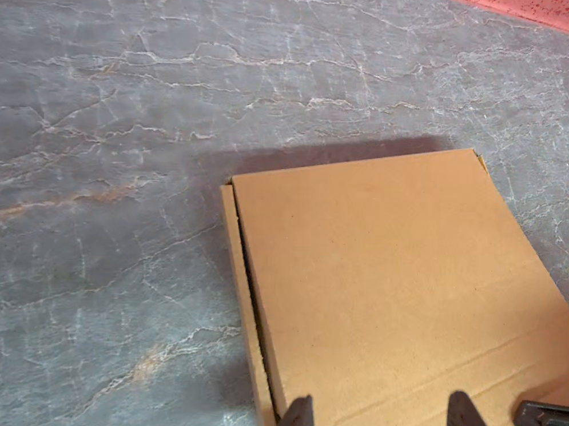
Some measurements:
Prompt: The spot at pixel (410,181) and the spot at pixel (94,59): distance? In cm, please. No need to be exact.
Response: Looks like 23 centimetres.

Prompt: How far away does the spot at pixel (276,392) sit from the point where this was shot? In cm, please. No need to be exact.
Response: Depth: 20 centimetres.

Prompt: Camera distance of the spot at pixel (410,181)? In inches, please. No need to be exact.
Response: 11 inches from the camera.

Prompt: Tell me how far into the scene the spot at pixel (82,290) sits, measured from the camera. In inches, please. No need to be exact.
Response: About 10 inches from the camera.

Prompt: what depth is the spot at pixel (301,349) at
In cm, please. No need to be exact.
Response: About 21 centimetres.

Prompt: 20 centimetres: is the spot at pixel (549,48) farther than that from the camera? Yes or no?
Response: yes

